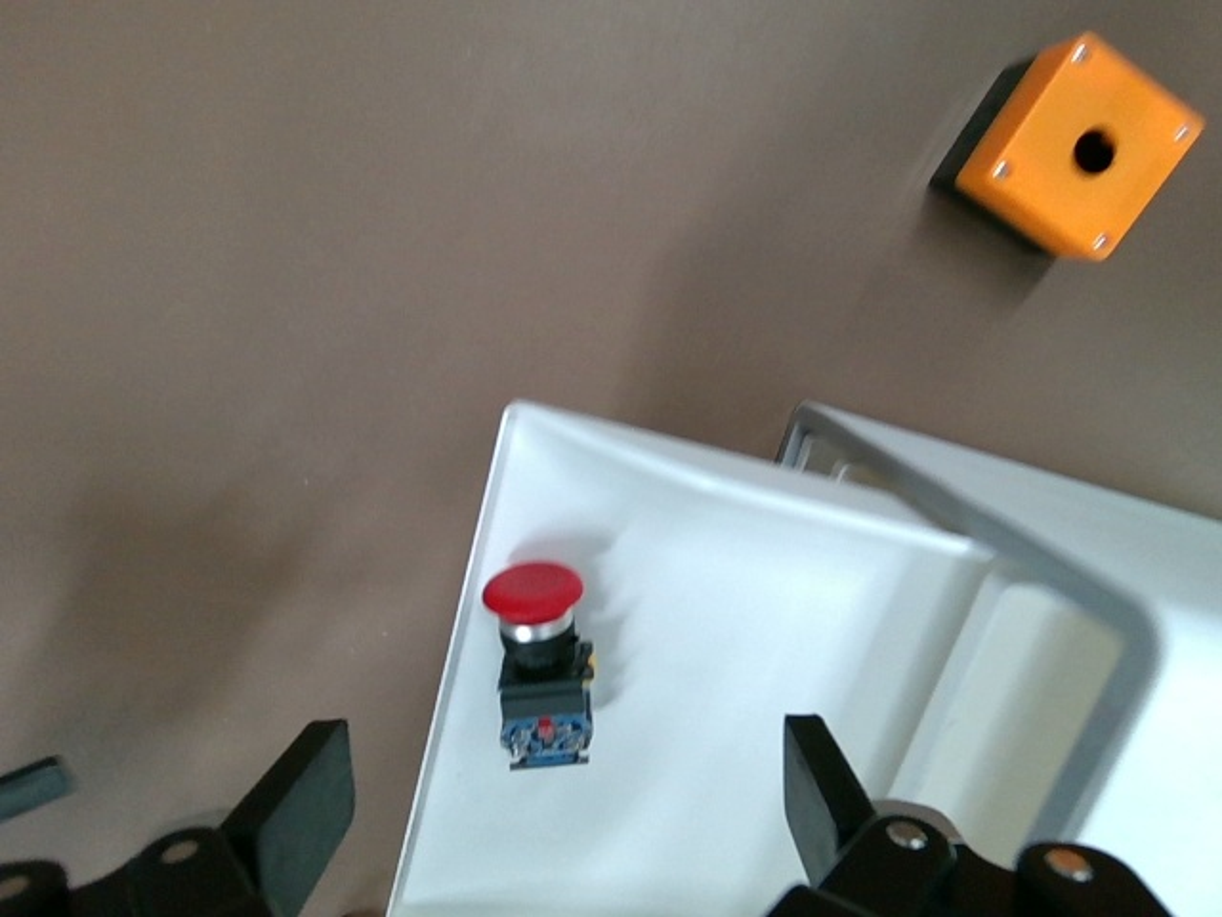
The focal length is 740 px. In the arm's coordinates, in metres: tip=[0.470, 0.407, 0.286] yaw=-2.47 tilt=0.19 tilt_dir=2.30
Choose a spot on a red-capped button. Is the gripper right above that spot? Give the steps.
Red-capped button: at (527, 593)
Spot straight below the gripper: (580, 509)
Gap right in the image ≈ -0.021 m
Gap up in the image ≈ -0.024 m
Image right, in the arm's axes = (cos(yaw), sin(yaw)) = (cos(-2.47), sin(-2.47)) = (-0.783, -0.622)
Image up, in the arm's axes = (-sin(yaw), cos(yaw)) = (0.622, -0.783)
Move = gap right * image right + gap up * image up = -0.021 * (-0.783, -0.622) + (-0.024) * (0.622, -0.783) = (0.002, 0.032) m
Target = tip + move = (0.470, 0.407) + (0.002, 0.032) = (0.472, 0.439) m
Length of the move = sqrt(0.002^2 + 0.032^2) = 0.032 m
Lined up (within 0.02 m)? 0.032 >= 0.02, so no
